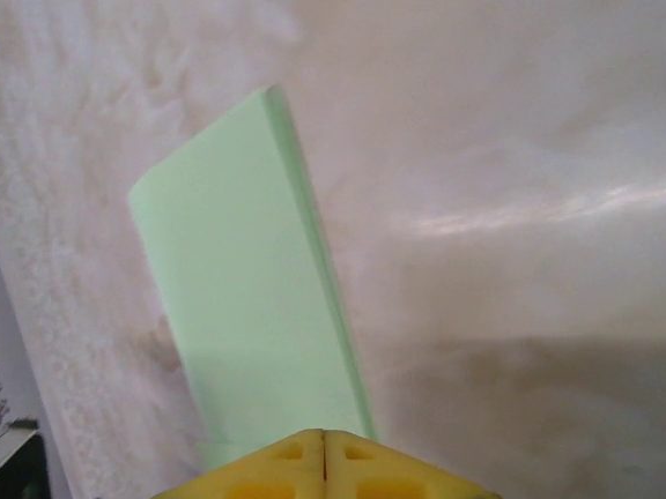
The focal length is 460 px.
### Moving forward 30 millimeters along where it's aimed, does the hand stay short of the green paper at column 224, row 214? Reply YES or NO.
YES.

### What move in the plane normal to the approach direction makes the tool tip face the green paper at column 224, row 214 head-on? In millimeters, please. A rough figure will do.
29 millimeters to the left, then 31 millimeters up.

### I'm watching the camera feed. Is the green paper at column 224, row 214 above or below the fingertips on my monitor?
Above.

